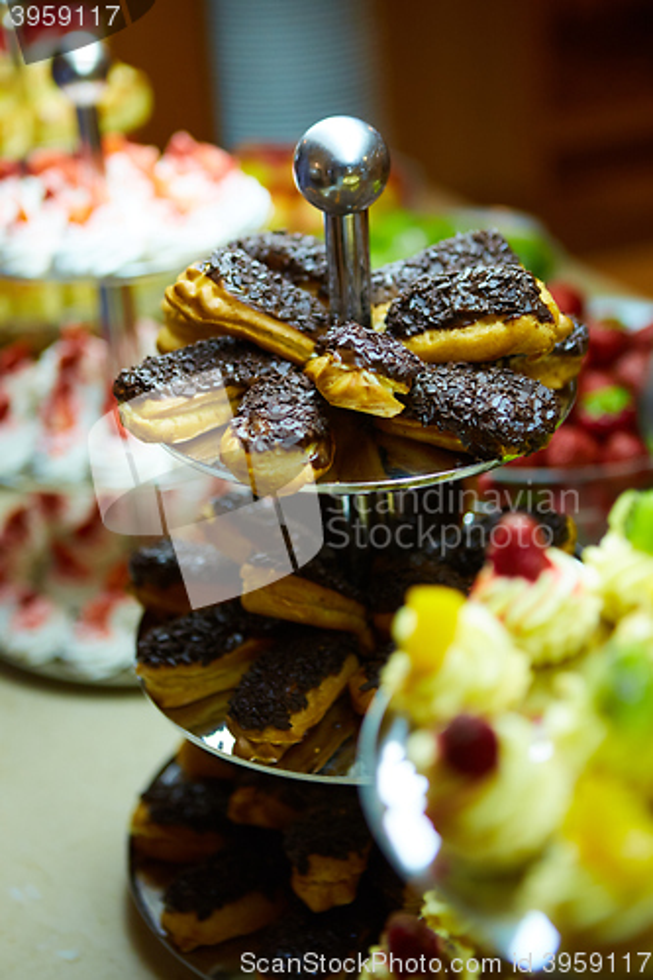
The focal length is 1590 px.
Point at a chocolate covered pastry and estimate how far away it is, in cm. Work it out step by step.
Location: (477, 410)
Edge pixels: (377, 420), (559, 416)
Apparent span = sqrt((559 - 377)^2 + (420 - 416)^2) = 182 px
Real span: about 7.9 cm
Distance from the camera = focal length * real span / apparent span = 1590 * 7.9 / 182 = 69.0 cm
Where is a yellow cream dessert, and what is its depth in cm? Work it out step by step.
Location: (452, 659)
Edge pixels: (395, 624), (520, 698)
Apparent span = sqrt((520 - 395)^2 + (698 - 624)^2) = 145 px
Real span: about 5.2 cm
Distance from the camera = focal length * real span / apparent span = 1590 * 5.2 / 145 = 57.0 cm
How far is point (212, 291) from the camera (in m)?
0.715
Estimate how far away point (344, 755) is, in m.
0.739
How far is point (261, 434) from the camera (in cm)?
66.5
